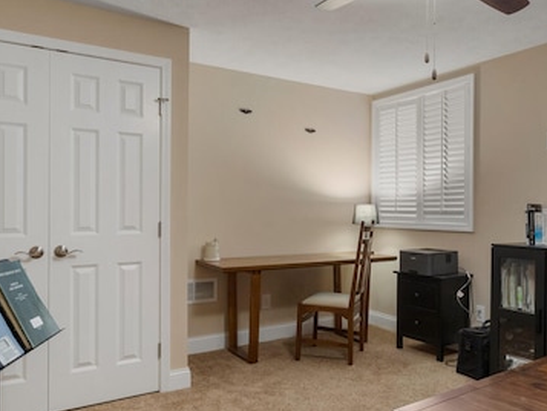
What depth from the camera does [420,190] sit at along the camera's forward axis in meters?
4.39

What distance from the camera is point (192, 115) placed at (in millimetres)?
4181

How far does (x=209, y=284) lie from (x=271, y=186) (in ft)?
3.45

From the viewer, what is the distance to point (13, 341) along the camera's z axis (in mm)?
1647

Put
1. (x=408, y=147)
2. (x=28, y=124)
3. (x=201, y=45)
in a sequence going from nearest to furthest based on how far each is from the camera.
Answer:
(x=28, y=124) → (x=201, y=45) → (x=408, y=147)

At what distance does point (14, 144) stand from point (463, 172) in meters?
3.22

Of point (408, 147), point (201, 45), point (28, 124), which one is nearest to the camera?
point (28, 124)

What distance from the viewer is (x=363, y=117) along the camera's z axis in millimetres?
5003

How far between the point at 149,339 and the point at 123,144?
125 centimetres

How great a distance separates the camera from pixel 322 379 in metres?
3.35

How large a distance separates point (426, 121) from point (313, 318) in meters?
2.10

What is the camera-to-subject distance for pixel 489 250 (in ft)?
12.2

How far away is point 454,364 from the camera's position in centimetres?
359

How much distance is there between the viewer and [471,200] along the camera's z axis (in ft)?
12.8

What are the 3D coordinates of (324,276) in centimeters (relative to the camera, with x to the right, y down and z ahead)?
(51, 71, 472)

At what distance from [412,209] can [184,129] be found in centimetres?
229

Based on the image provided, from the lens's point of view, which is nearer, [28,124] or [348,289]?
[28,124]

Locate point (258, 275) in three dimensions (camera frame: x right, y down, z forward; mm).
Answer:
(-103, 527, 3656)

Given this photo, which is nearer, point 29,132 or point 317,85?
point 29,132

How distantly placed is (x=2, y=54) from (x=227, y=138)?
181 cm

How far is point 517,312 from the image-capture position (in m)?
3.09

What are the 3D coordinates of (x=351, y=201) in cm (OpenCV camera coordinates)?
(82, -4, 493)

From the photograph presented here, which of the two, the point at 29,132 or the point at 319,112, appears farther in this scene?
the point at 319,112
